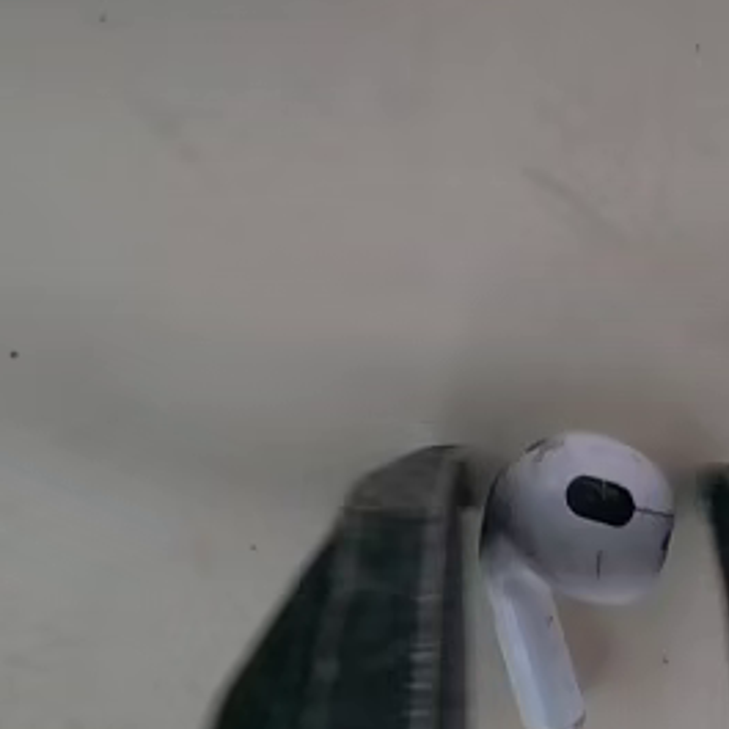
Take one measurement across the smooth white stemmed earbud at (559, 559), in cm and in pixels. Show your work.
Actual size ≈ 2.5 cm
Edges: (503, 663), (622, 443)
Apparent size = sqrt((622 - 503)^2 + (663 - 443)^2) = 250 px
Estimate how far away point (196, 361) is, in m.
0.10
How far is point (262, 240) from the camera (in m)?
0.10
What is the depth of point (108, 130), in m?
0.10
